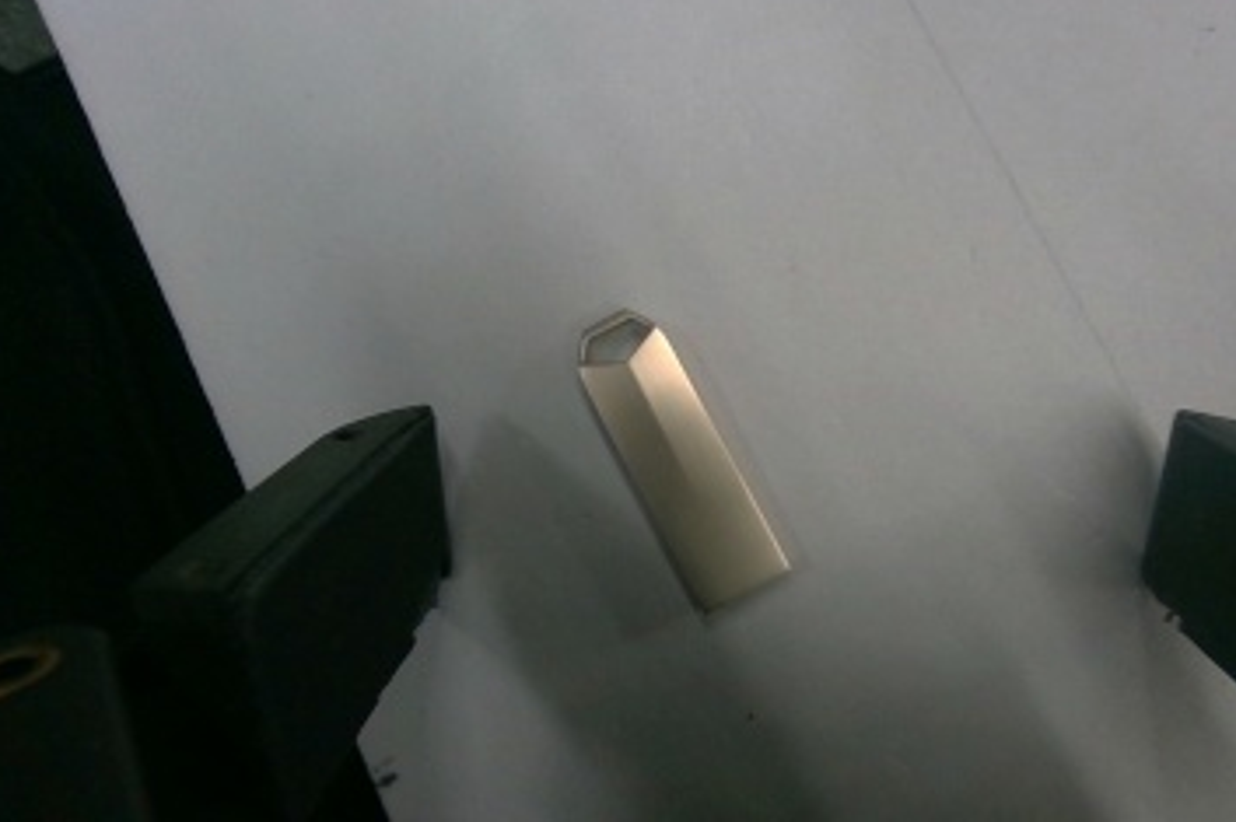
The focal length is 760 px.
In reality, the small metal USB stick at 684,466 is 13 millimeters wide.
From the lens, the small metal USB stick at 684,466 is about 98 millimeters away.
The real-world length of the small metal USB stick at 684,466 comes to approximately 39 millimeters.
